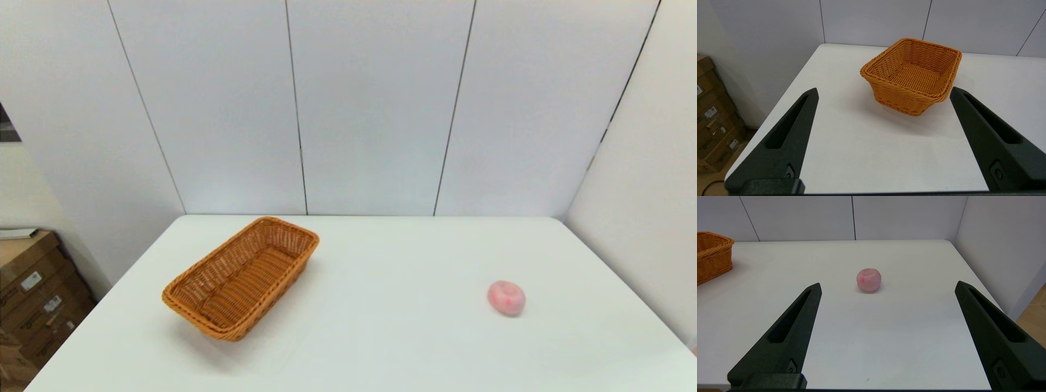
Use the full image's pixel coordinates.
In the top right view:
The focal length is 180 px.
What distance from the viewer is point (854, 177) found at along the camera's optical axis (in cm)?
29.7

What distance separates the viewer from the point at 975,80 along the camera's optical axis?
565 mm

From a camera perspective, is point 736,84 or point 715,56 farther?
point 736,84

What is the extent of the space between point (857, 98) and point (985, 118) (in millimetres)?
372

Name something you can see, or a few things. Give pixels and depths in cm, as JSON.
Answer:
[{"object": "basket", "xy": [912, 79], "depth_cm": 54.0}]

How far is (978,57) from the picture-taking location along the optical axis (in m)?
0.69

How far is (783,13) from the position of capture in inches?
24.20

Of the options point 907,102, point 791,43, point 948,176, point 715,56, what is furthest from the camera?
point 715,56

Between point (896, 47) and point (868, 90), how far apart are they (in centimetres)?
15.8

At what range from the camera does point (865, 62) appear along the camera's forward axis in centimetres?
59.7

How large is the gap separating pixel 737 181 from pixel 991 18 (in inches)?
31.85

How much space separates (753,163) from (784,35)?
72.1cm

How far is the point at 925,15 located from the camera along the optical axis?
623mm

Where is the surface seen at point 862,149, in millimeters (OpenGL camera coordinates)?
(-23, -96, -339)

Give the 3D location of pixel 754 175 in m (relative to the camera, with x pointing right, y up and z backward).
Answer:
(-0.043, -0.027, -0.063)

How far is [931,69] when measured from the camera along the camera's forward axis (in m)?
0.58

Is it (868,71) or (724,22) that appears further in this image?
(724,22)

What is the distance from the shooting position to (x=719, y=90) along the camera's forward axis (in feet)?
2.74
